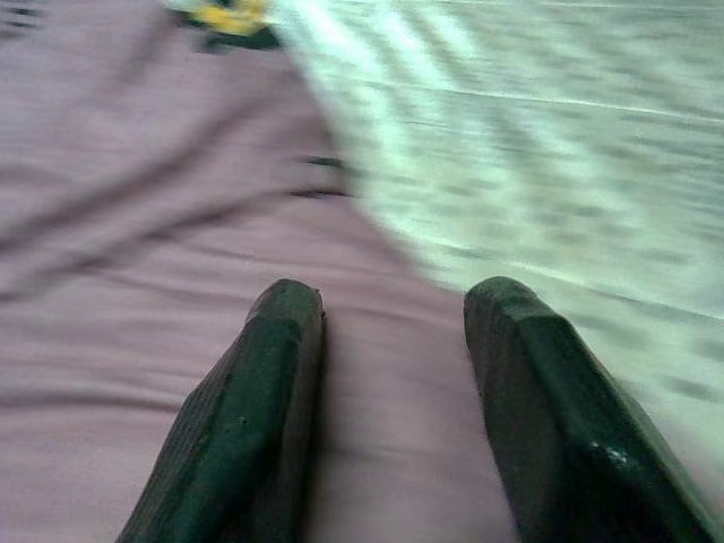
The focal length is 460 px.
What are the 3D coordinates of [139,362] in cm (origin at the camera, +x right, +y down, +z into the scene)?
(-5.0, 2.2, 10.5)

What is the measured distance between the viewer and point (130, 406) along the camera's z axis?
98 millimetres

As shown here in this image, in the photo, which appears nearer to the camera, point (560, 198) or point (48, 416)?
point (48, 416)

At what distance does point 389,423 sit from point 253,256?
0.063 metres

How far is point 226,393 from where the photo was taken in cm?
6.2

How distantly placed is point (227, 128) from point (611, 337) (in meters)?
0.136

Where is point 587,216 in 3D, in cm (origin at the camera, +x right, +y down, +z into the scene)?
(7.8, -1.7, 15.7)

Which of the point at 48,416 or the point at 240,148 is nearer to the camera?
the point at 48,416

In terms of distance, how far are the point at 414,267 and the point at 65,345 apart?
0.090 metres

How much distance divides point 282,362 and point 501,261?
3.73 inches

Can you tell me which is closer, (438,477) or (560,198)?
(438,477)

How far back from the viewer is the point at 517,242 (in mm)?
150

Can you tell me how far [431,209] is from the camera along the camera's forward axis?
16.5 cm

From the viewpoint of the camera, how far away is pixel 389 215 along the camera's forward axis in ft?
0.533

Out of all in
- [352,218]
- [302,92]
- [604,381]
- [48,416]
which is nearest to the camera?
[604,381]

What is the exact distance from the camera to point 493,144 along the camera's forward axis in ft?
0.631

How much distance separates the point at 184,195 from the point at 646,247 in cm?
14.3

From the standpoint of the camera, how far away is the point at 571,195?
0.546ft

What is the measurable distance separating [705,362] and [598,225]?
56mm

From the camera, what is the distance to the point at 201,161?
0.485 feet

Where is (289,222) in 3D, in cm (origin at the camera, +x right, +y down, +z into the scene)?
(-2.1, -1.4, 14.2)

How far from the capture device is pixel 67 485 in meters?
0.088

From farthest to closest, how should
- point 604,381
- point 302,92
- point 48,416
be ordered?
point 302,92
point 48,416
point 604,381
